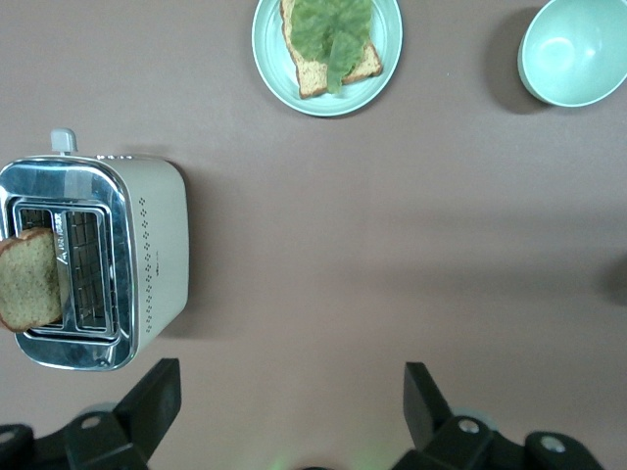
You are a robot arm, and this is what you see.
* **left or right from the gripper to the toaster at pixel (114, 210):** Left
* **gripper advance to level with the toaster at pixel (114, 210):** 9.9 in
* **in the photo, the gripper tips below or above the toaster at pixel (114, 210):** Below
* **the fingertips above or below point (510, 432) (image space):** Above
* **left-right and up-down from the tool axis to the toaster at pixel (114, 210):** Left 8.2 in, up 2.8 in
